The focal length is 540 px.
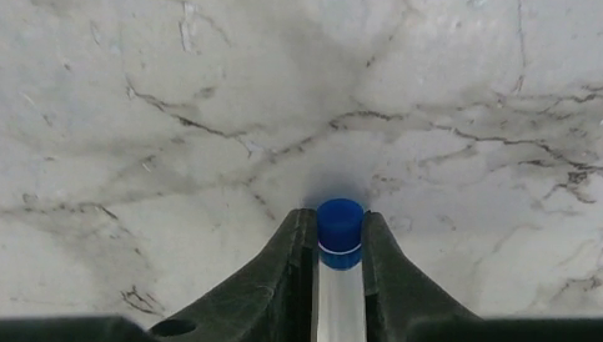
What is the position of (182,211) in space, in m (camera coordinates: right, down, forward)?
(-0.033, 0.011, 0.157)

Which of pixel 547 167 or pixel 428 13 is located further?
pixel 547 167

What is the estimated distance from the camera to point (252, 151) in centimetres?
14.5

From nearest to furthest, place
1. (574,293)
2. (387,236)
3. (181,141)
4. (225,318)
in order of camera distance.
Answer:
(225,318) → (387,236) → (181,141) → (574,293)

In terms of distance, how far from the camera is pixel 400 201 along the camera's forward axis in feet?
0.503

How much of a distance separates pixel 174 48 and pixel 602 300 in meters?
0.157

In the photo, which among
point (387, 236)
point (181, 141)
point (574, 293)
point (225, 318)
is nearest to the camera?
point (225, 318)

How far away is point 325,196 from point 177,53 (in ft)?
0.180

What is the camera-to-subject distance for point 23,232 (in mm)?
163

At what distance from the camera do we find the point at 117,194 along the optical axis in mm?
154

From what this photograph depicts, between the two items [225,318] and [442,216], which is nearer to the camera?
[225,318]

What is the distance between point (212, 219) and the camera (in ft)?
0.519

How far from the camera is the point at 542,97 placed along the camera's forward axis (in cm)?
13.3

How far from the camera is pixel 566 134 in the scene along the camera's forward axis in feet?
0.457

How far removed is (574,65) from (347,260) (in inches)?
3.08

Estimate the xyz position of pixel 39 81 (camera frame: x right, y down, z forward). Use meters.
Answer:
(-0.062, -0.022, 0.136)

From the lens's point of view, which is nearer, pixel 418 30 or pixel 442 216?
pixel 418 30

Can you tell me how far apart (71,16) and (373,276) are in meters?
0.089

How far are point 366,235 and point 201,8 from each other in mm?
63

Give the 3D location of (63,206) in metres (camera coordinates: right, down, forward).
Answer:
(-0.065, 0.010, 0.157)

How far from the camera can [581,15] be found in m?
0.121

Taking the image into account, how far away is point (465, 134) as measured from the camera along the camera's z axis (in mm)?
140

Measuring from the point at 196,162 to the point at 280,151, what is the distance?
0.074 feet
